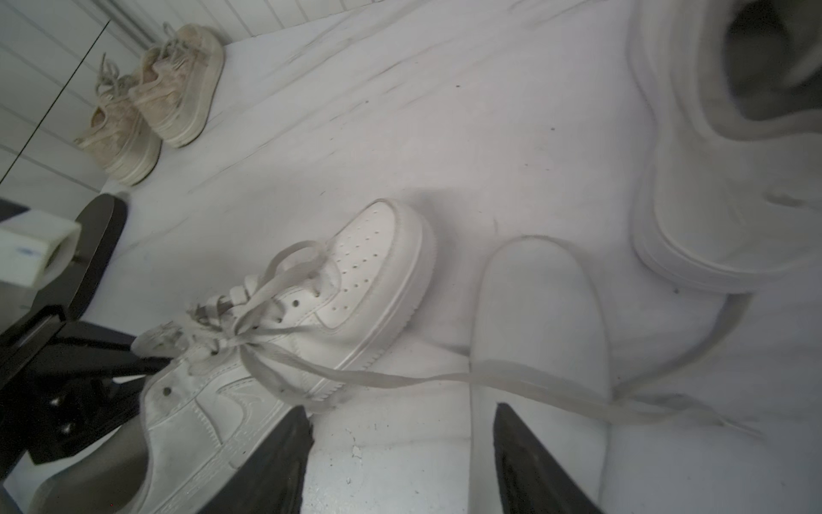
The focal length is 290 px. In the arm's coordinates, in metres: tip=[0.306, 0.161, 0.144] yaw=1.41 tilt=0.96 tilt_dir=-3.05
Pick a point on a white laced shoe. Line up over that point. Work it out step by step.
White laced shoe: at (326, 311)
Where the gripper would land: (462, 413)
Offset right in the image ≈ -0.068 m
Offset up in the image ≈ 0.054 m
Image right, in the arm's axes = (cos(yaw), sin(yaw)) = (cos(1.41), sin(1.41)) = (0.160, 0.987)
Image up, in the arm's axes = (-sin(yaw), cos(yaw)) = (-0.987, 0.160)
Move = offset right × image right + offset up × image up = -0.068 × (0.160, 0.987) + 0.054 × (-0.987, 0.160) = (-0.064, -0.058) m
Goal = tip + move = (0.306, 0.161) + (-0.064, -0.058) = (0.242, 0.103) m
Length of the move = √((-0.064)² + (-0.058)²) = 0.086 m
Already lined up (within 0.02 m)? 0.086 ≥ 0.02, so no
